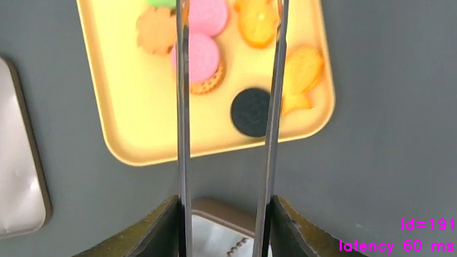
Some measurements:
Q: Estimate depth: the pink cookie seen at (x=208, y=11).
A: Approx. 29.8 centimeters.
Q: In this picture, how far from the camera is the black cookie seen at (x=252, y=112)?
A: Approx. 29.9 centimeters.
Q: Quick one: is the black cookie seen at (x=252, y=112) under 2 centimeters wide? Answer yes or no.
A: No.
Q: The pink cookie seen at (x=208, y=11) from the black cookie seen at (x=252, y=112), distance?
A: Approx. 10.2 centimeters.
